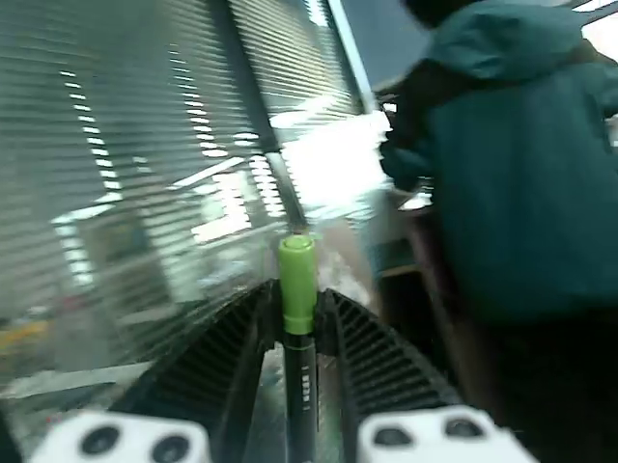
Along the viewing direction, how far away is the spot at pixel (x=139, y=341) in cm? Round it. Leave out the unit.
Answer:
81
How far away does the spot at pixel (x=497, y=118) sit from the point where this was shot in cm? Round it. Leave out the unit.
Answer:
84
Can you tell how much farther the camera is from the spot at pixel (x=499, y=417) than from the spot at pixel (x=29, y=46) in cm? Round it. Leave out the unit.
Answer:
45
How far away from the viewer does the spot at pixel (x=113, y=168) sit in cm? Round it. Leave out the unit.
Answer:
83
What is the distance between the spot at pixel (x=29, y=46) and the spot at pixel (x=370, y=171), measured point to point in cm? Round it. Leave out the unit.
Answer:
128
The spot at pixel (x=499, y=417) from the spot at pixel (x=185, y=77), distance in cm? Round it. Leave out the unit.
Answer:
120
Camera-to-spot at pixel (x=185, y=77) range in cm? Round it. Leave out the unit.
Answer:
104
